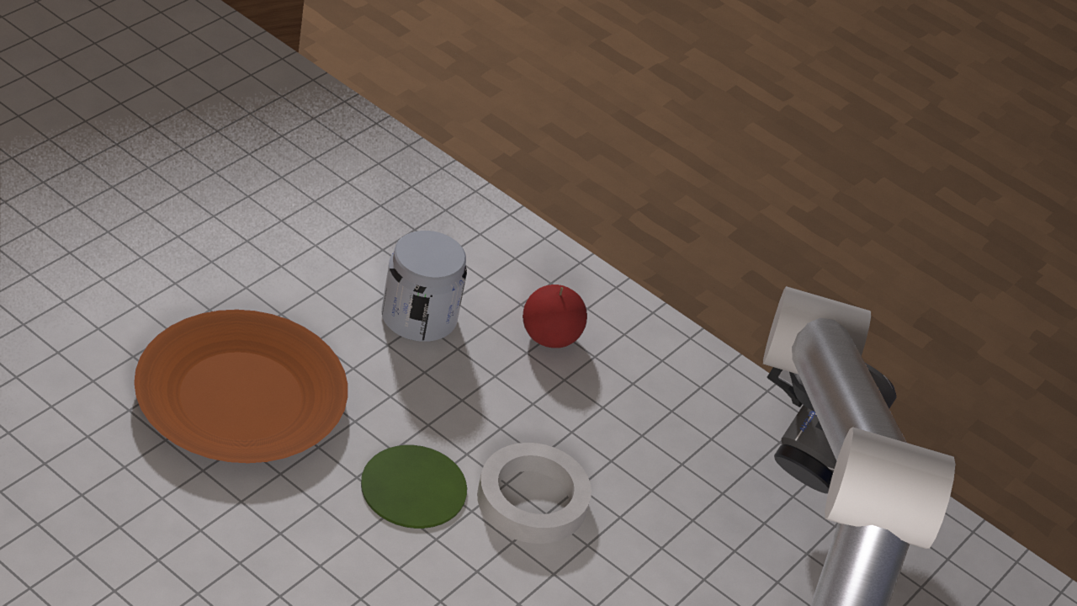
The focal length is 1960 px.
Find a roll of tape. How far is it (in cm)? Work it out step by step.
Position in the image: (524, 520)
Opposite edges: (480, 477), (586, 508)
Size in pixels = sqrt((586 - 480)**2 + (508 - 477)**2) = 110 px
Actual size ~ 10.8 cm
Distance from the camera = focal length * actual size / size in pixels = 1960 * 10.8 / 110 = 192.4 cm
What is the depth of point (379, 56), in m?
3.615
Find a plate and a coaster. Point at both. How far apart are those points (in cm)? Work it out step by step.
Plate: at (241, 385), depth ~ 197.5 cm
Coaster: at (414, 486), depth ~ 191.7 cm
Offset in the image plane ~ 20.3 cm
Depth offset = 197.5 - 191.7 = 5.8 cm
Total distance = sqrt(offset in the image plane**2 + depth offset**2) = sqrt(20.3**2 + 5.8**2) = 21.1 cm
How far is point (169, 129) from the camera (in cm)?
225.2
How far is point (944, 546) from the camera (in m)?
1.986
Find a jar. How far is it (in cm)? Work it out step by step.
Position in the image: (424, 286)
Opposite edges: (413, 339), (435, 232)
Size in pixels = sqrt((435 - 413)**2 + (339 - 232)**2) = 109 px
Actual size ~ 11.5 cm
Distance from the camera = focal length * actual size / size in pixels = 1960 * 11.5 / 109 = 206.8 cm
